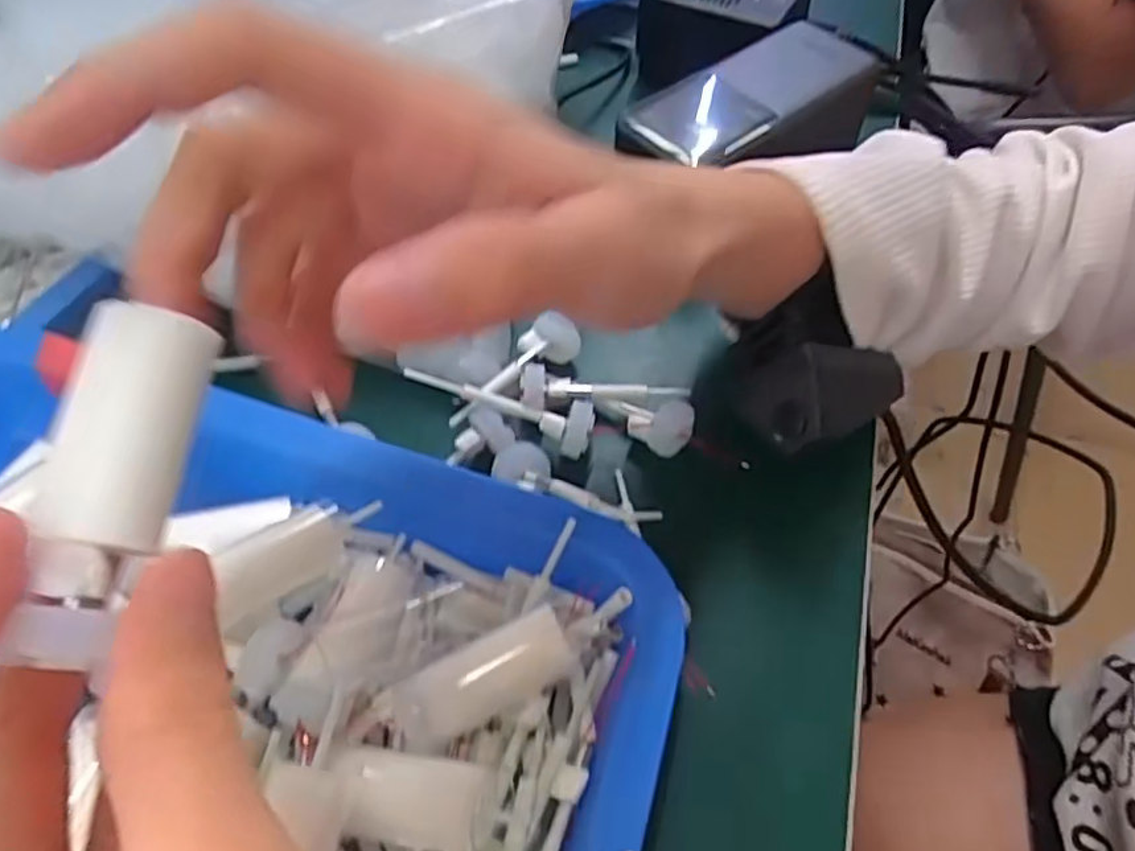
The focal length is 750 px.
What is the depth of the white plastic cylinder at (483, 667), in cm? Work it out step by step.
Edge pixels: (394, 725), (566, 635)
Actual span: about 5.3 cm
Apparent span = sqrt((566 - 394)^2 + (725 - 635)^2) = 194 px
Depth = focal length * actual span / apparent span = 750 * 5.3 / 194 = 20.5 cm
